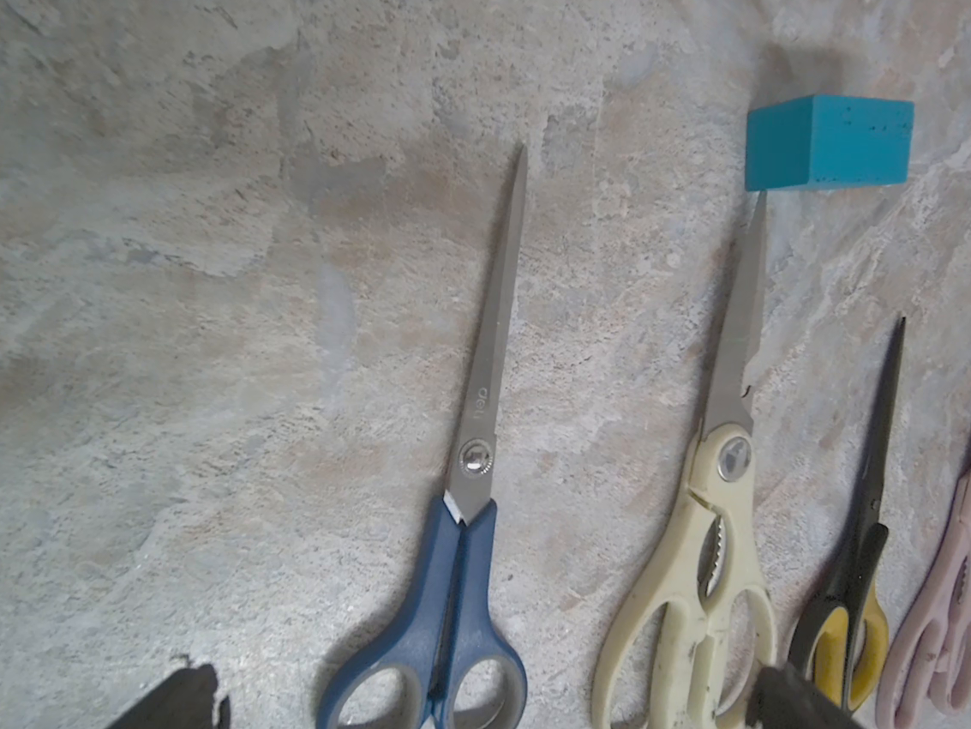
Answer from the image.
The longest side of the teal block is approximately 5.4 centimeters.
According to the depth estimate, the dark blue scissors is 17.0 centimeters from the camera.
